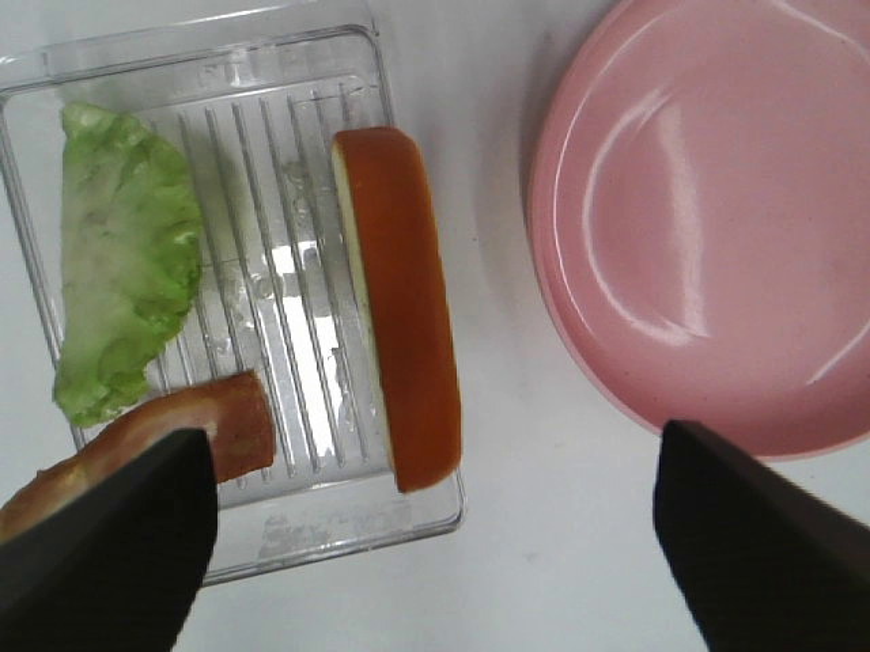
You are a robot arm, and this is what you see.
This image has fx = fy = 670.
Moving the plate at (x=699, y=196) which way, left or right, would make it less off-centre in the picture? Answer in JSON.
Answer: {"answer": "left"}
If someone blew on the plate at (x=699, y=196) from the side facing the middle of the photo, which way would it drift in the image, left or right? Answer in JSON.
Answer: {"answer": "right"}
